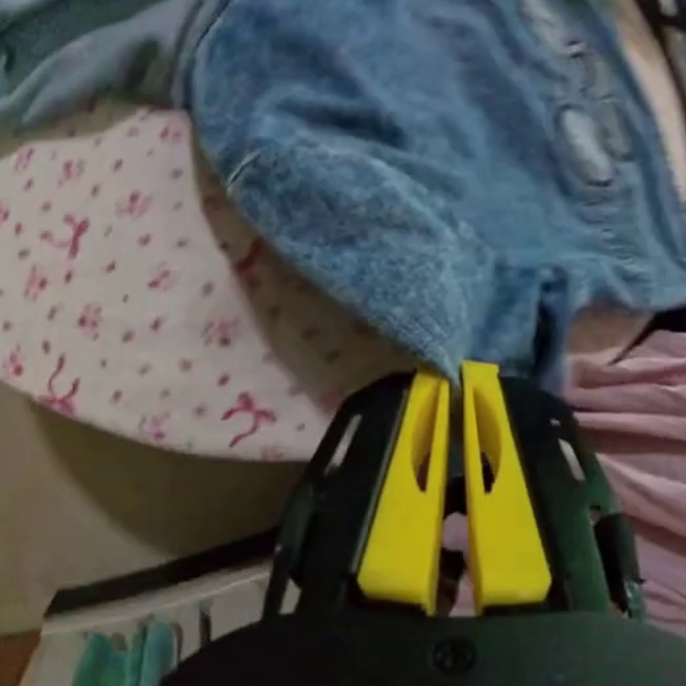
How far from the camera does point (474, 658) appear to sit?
0.040 metres

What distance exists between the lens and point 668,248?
0.367 metres

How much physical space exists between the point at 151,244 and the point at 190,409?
101mm

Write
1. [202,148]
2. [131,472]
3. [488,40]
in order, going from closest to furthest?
[202,148], [488,40], [131,472]

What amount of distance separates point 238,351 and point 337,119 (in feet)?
0.526

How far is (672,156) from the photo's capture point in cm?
43.2

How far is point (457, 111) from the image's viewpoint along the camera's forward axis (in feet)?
0.895

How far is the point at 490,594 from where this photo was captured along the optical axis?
2.10 inches

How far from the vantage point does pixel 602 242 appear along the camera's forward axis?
1.050 feet

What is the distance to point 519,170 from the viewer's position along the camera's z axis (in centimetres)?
30.0

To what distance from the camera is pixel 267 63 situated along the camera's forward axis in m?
0.223

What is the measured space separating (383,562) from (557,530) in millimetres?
35

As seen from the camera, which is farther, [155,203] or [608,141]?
[608,141]

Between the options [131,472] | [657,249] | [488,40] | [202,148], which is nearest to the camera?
[202,148]

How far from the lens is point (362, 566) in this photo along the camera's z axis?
64 millimetres

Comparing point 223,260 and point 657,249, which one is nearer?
point 223,260

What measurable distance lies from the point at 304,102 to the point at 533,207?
21.8cm

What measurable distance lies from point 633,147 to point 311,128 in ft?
1.491

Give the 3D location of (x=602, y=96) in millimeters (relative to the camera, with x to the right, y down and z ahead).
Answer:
(318, -348, 357)

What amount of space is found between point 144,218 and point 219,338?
9.0 centimetres

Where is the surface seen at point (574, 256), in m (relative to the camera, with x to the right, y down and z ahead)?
(0.207, -0.085, 0.292)

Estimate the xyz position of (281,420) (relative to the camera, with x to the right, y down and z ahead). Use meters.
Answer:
(-0.039, 0.047, 0.234)

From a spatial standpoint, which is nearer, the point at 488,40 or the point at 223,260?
the point at 223,260
